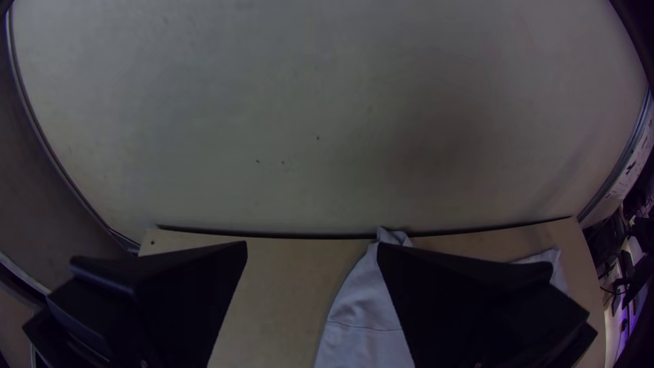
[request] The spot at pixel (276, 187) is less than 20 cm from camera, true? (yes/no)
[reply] no
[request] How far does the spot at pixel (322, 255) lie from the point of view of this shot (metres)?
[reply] Roughly 0.344 m from the viewpoint.
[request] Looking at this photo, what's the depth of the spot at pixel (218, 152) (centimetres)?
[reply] I'd say 25.6 cm.
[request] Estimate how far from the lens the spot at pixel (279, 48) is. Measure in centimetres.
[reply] The camera is 17.4 cm from the spot at pixel (279, 48).
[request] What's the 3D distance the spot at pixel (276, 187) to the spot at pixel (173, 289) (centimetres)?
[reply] The distance is about 25.3 cm.
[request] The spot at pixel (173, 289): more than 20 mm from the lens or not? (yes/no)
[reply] yes
